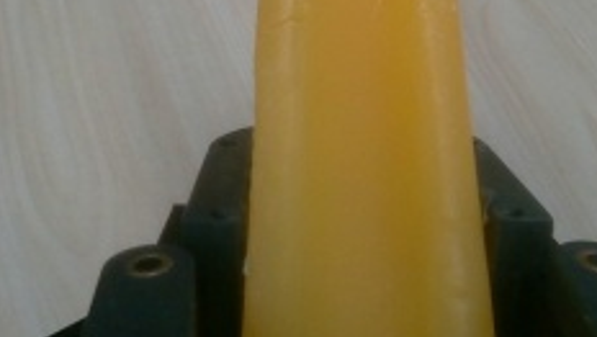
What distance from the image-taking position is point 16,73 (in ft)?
0.73

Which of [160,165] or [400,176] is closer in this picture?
[400,176]

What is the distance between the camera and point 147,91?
0.723 feet

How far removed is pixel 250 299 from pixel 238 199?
15 millimetres

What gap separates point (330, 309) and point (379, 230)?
0.01 m

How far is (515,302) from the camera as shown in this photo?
0.07 m

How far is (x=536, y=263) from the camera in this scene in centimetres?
7.5

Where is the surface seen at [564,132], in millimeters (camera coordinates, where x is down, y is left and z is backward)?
(-14, -102, -215)

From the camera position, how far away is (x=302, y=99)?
0.253 feet

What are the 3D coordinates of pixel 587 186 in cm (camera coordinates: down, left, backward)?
(0.6, -10.6, -20.6)

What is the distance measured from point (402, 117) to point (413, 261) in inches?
0.75

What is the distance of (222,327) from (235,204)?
0.054 ft

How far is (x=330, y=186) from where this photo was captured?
7.3cm

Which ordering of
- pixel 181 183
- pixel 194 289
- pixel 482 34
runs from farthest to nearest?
1. pixel 482 34
2. pixel 181 183
3. pixel 194 289

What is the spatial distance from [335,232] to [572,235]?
15.8 centimetres

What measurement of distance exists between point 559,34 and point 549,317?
0.19 m

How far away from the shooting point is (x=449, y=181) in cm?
7.3

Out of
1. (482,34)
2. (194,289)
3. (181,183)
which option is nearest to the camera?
(194,289)

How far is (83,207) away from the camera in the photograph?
20.1 cm

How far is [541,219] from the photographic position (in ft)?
0.24

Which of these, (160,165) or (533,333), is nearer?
(533,333)

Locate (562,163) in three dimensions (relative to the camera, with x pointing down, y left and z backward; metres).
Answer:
(-0.002, -0.099, -0.210)

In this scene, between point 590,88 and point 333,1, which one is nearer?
point 333,1
